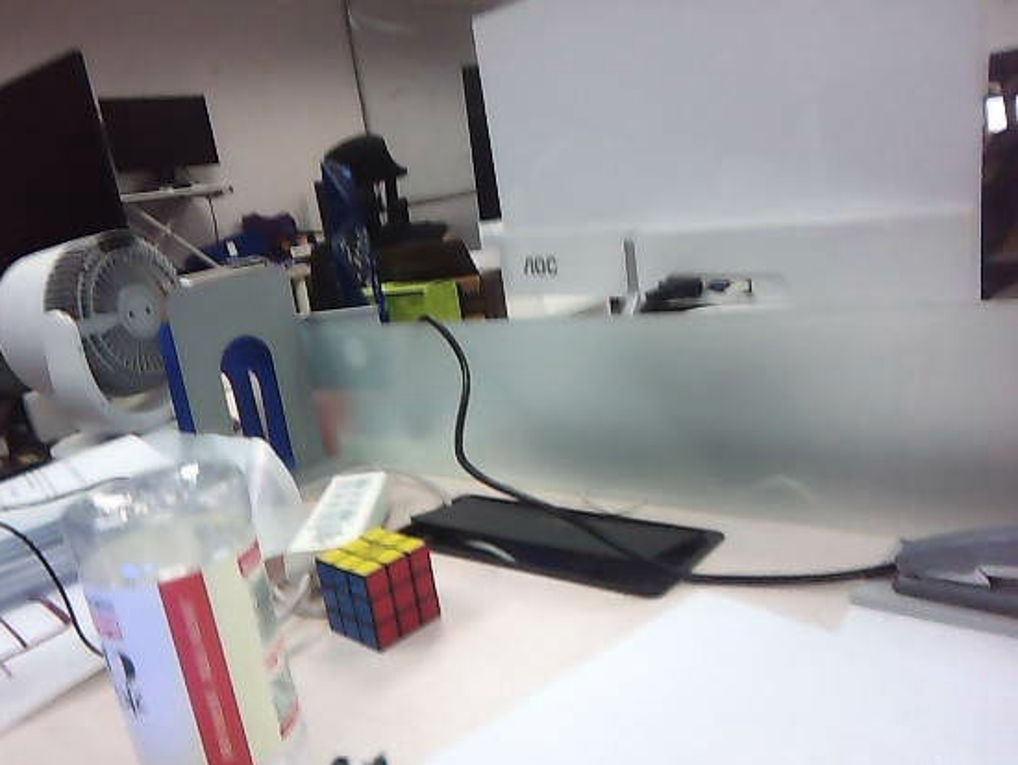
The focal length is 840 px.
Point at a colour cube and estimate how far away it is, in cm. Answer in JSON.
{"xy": [378, 578], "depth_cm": 55.4}
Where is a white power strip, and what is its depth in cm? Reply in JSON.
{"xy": [354, 504], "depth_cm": 73.0}
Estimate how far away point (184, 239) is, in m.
4.09
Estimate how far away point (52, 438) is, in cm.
123.6
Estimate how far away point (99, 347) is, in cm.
98.6
